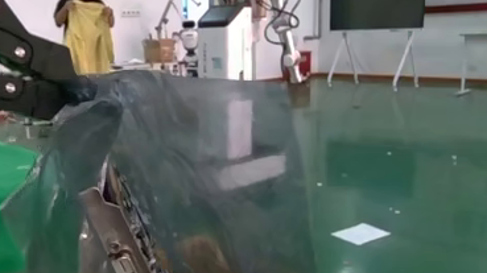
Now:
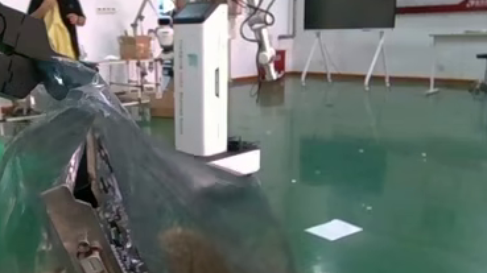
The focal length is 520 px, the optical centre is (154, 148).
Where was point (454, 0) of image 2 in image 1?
out of view
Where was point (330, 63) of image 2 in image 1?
[357, 65]
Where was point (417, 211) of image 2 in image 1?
[447, 215]
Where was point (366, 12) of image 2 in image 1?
[394, 12]
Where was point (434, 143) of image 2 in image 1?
[465, 145]
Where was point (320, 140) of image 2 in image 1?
[346, 142]
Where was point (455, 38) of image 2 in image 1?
out of view
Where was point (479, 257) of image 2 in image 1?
out of view
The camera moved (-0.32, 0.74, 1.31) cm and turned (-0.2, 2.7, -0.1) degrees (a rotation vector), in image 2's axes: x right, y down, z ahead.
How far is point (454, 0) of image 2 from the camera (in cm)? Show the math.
Match in image 1: out of view, so can't triangulate
Depth ≈ 595.2 cm
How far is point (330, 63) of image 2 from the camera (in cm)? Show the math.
Match in image 1: (357, 65)
Lens distortion: small
Without the rotation = (357, 65) rotated by (0.2, -2.7, 0.1) degrees = (329, 65)
Shift in y = 65 − 63 = 2 px, too small to triangulate
Depth ≈ 700.8 cm
